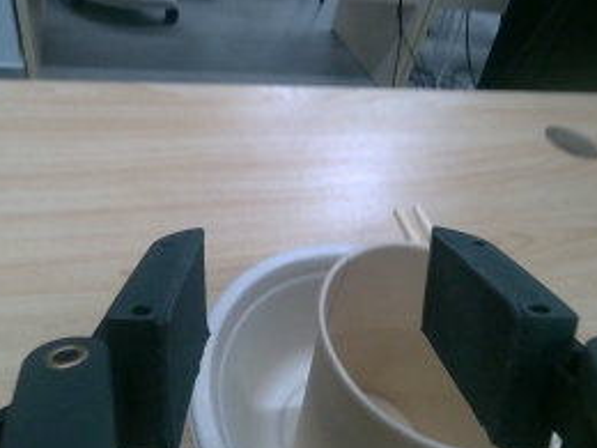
Operator: Could you work out the distance between the spot at column 237, row 178 and the spot at column 476, row 35? (in metres) Return JSON.
Robot: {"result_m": 2.141}
Operator: how far the cup at column 377, row 387 from the spot at column 122, row 74
(in metres) Return JSON.
Robot: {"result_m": 1.498}
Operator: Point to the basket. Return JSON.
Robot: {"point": null}
Operator: what's the real distance the spot at column 522, row 86 to the spot at column 538, row 76
(in metres) Return JSON.
Robot: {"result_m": 0.045}
